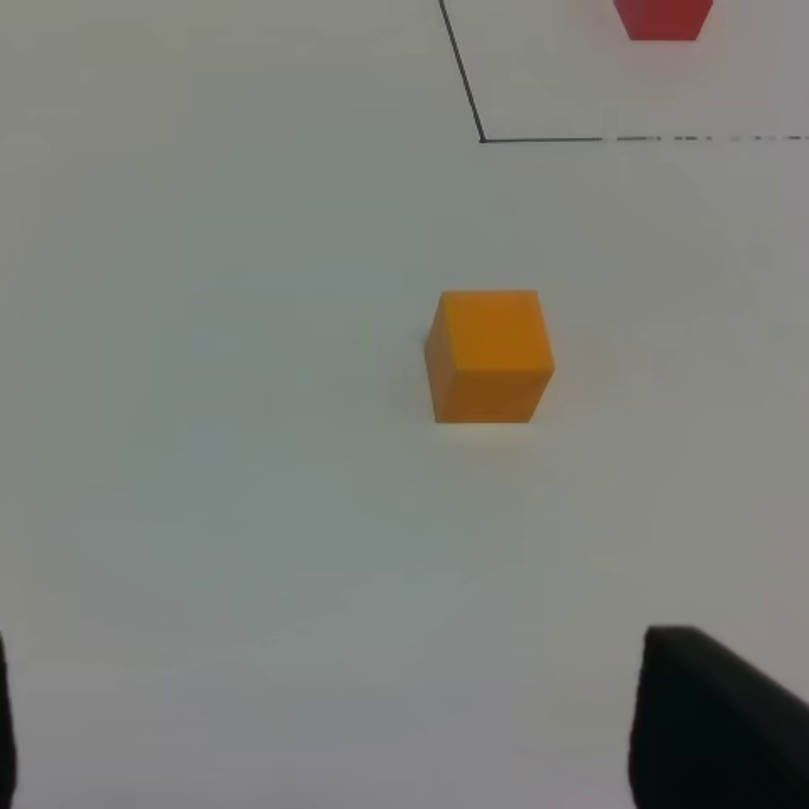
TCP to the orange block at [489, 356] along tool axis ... 26.6 cm
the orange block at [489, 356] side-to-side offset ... right 6.9 cm
